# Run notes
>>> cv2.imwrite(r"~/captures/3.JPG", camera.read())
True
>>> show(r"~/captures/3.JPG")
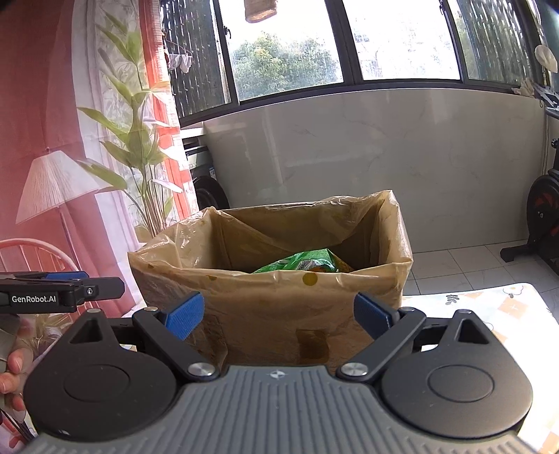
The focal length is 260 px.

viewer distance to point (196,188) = 130 cm.
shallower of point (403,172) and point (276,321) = Point (276,321).
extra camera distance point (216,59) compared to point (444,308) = 104 cm.
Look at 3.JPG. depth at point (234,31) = 129 cm.
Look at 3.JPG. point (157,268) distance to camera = 25 cm.
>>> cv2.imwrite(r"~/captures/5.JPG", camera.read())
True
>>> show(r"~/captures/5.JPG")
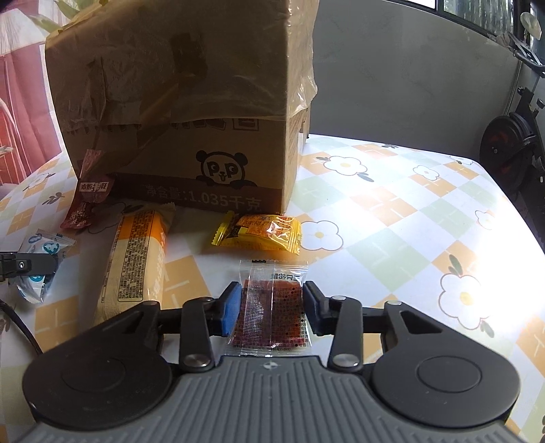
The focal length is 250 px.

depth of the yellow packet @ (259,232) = 20 cm.
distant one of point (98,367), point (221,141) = Point (221,141).
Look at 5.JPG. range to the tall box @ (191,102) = 17 cm.
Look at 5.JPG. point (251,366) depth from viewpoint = 6 cm.
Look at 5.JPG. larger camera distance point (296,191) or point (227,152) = Point (296,191).
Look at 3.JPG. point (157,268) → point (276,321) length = 14 cm.
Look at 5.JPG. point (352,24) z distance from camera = 98 cm.
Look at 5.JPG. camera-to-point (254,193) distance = 22 cm.
